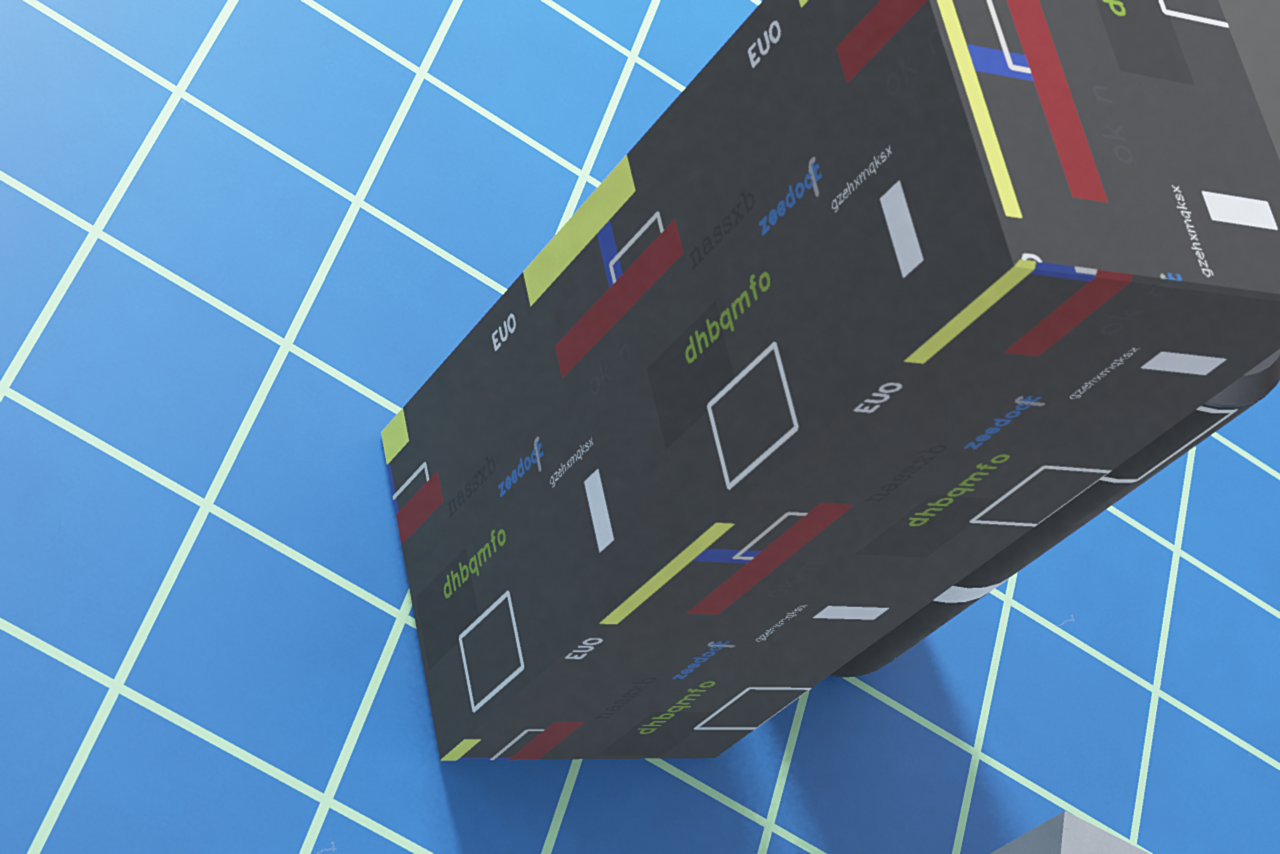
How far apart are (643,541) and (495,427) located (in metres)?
0.06

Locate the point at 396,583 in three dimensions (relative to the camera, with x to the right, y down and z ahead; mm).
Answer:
(-50, 32, 497)

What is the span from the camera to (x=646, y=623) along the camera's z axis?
1.438 feet

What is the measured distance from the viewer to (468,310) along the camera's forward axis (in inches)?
21.37

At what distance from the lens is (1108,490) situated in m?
0.47

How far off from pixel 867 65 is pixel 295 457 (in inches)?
6.83

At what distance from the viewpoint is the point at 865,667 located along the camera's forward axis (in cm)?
53.8

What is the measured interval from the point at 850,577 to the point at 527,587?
6.2 cm

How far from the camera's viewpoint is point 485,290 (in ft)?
1.80

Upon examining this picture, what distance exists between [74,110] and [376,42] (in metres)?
0.08

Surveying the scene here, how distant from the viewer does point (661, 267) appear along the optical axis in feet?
1.39

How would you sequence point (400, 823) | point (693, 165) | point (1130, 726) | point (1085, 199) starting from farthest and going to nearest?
point (1130, 726) > point (400, 823) > point (693, 165) > point (1085, 199)

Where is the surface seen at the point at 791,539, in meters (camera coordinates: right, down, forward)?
(0.026, 0.019, 0.417)

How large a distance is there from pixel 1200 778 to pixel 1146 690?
24 mm

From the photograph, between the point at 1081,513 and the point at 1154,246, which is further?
the point at 1081,513

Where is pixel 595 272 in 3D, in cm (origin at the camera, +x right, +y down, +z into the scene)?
(-0.8, -2.8, 44.3)

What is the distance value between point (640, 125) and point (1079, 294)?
0.845ft

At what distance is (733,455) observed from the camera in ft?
1.32

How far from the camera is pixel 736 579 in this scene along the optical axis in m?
0.43

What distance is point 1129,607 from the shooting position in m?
0.60

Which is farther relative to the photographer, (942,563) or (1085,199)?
(942,563)

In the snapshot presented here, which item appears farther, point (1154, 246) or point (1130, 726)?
point (1130, 726)

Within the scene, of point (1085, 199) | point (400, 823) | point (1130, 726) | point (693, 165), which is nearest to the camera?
point (1085, 199)
